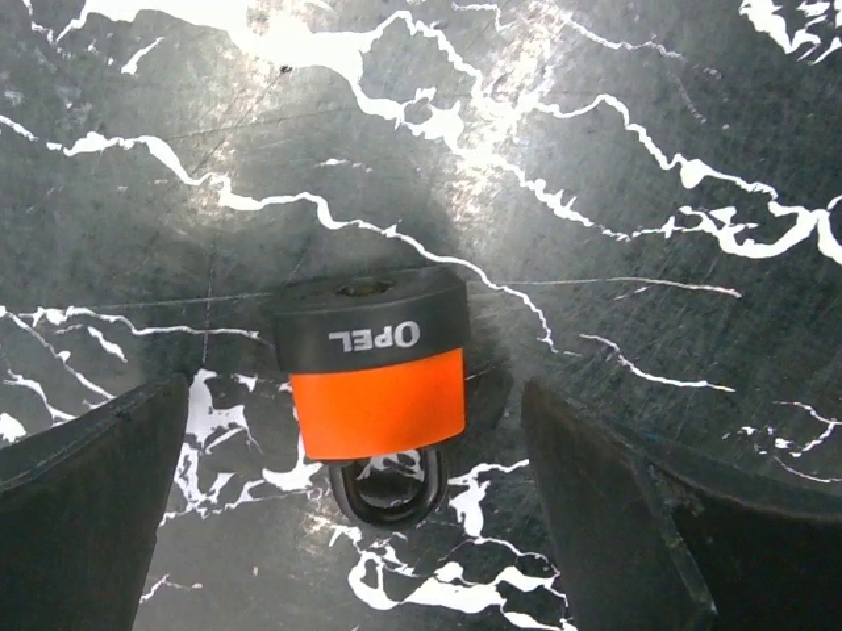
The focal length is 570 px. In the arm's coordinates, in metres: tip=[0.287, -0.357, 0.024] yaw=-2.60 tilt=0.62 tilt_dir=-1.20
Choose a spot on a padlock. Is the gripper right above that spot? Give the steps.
Padlock: pixel (369, 329)
Going straight down, the gripper lands at: (351, 388)
Offset right in the picture ≈ 0.002 m
Offset up in the picture ≈ 0.021 m
Picture right, in the arm's axes = (cos(yaw), sin(yaw)) = (cos(-2.60), sin(-2.60)) = (-0.857, -0.516)
Picture up, in the arm's axes = (-sin(yaw), cos(yaw)) = (0.516, -0.857)
Move = offset right · picture right + offset up · picture up = 0.002 · (-0.857, -0.516) + 0.021 · (0.516, -0.857) = (0.009, -0.019) m
Target = tip + move = (0.287, -0.357) + (0.009, -0.019) = (0.296, -0.376) m
Distance to move = √(0.009² + (-0.019)²) = 0.021 m
Lined up (within 0.02 m)? 0.021 ≥ 0.02, so no
